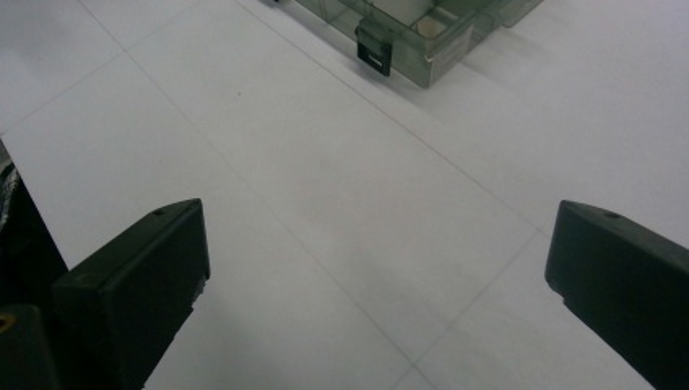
distance from camera to the spot at (49, 255)? Tell me briefly.
Measured from the camera, the spot at (49, 255) is 0.259 metres away.
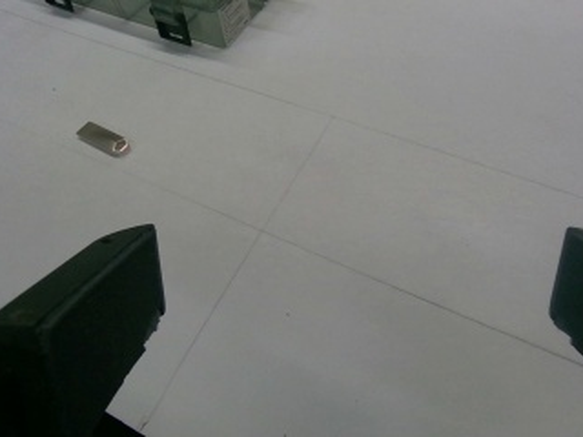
distance from camera to the spot at (396, 133)? Tell me briefly.
Measured from the camera, the spot at (396, 133) is 0.245 metres away.
